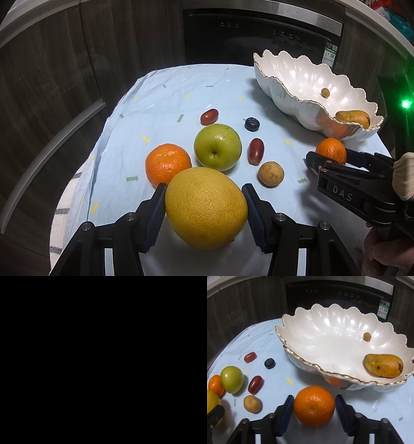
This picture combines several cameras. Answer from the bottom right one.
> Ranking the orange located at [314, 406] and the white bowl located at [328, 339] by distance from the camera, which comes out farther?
white bowl
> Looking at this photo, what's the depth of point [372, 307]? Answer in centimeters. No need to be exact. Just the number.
30
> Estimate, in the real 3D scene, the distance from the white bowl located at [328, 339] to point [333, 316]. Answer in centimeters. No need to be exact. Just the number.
9
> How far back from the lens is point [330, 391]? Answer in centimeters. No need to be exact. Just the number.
13
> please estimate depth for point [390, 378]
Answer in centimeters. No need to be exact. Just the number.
11
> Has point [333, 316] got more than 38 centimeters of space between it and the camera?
Nope.
